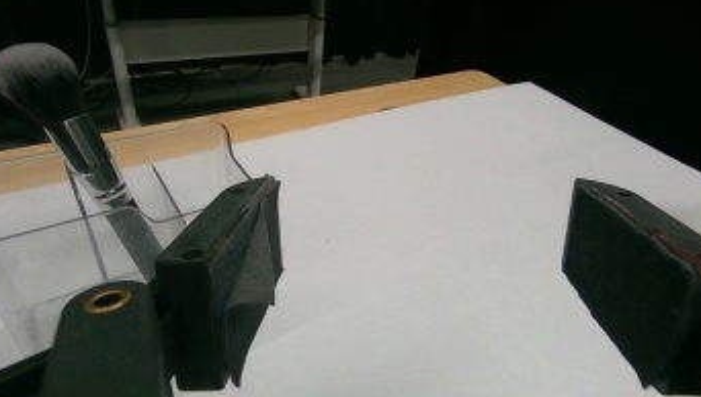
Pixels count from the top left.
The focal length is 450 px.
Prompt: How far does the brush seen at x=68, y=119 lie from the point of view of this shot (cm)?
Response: 22.1 centimeters

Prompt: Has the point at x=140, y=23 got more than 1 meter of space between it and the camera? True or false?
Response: True

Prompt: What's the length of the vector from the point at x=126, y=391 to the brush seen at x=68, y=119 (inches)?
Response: 8.4 inches

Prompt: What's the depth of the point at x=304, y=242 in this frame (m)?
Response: 0.349 meters

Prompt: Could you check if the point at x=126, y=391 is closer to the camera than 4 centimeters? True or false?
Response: False

